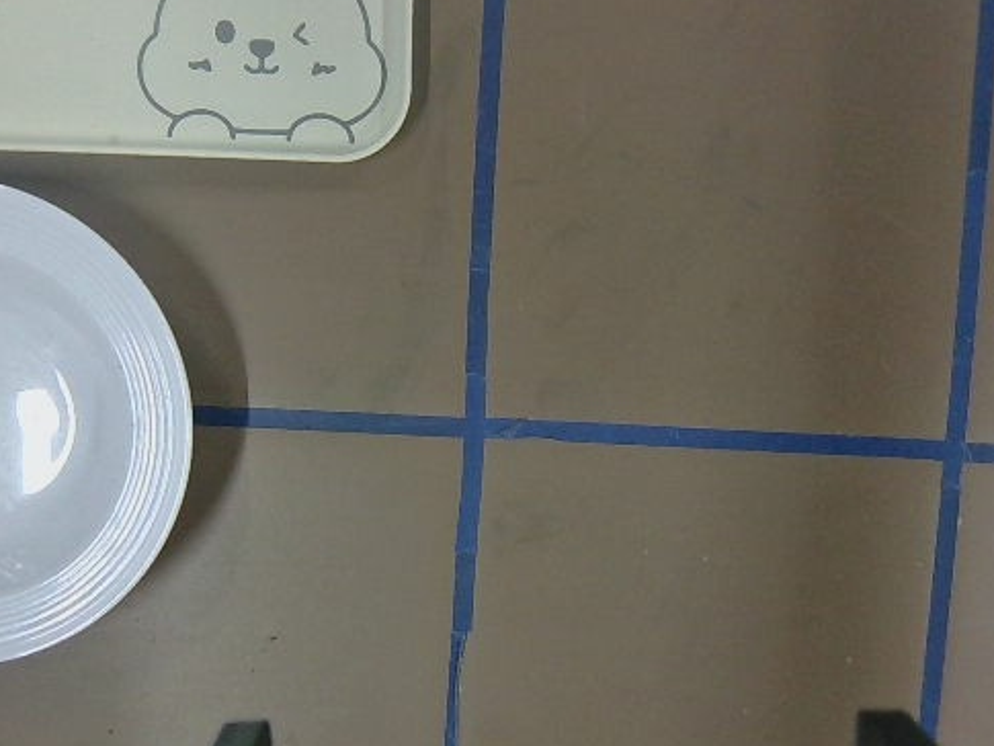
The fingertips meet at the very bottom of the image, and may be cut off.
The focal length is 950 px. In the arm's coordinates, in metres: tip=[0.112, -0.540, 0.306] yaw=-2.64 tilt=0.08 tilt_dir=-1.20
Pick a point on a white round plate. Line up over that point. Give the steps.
White round plate: at (13, 408)
Going straight down, the gripper lands at: (509, 500)
Gap right in the picture: about -0.239 m
Gap up in the picture: about 0.050 m
Picture right, in the arm's axes = (cos(yaw), sin(yaw)) = (cos(-2.64), sin(-2.64)) = (-0.877, -0.481)
Picture up, in the arm's axes = (-sin(yaw), cos(yaw)) = (0.481, -0.877)
Move = gap right * picture right + gap up * picture up = -0.239 * (-0.877, -0.481) + 0.050 * (0.481, -0.877) = (0.234, 0.071) m
Goal = tip + move = (0.112, -0.540) + (0.234, 0.071) = (0.346, -0.469) m
Length of the move = sqrt(0.234^2 + 0.071^2) = 0.245 m
Lined up to begin with (within 0.02 m)? 0.245 >= 0.02, so no
